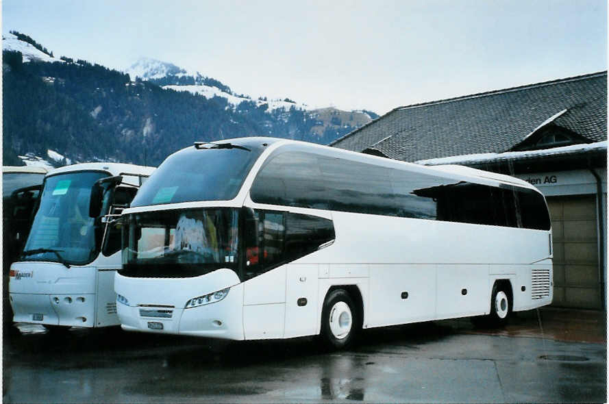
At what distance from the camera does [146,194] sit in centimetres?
1003

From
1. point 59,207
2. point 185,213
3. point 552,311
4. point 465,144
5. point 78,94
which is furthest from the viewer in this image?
point 78,94

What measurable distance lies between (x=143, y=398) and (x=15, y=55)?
103ft

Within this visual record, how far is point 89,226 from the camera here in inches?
430

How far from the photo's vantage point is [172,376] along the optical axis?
8.17 m

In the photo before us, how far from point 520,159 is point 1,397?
15.1 metres

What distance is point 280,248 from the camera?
9.56 meters

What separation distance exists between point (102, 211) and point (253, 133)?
67088 millimetres

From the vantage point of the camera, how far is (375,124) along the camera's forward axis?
31.9m

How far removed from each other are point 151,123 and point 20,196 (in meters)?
41.7

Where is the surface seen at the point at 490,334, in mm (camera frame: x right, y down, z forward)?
(3406, 2432, 13242)

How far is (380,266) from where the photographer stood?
1141 centimetres

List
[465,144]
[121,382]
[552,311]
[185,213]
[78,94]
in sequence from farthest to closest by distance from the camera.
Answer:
[78,94] > [465,144] > [552,311] > [185,213] > [121,382]

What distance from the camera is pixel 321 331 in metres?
10.2

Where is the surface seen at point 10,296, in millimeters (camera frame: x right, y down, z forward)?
(-4555, 1460, 11188)

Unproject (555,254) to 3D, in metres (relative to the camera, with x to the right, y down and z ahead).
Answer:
(6.55, 1.37, 18.81)

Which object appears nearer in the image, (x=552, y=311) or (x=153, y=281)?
(x=153, y=281)

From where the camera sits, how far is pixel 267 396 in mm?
7051

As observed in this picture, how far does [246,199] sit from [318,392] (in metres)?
2.86

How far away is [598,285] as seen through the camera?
1805 centimetres

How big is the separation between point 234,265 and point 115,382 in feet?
6.61

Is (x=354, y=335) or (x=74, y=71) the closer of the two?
(x=354, y=335)
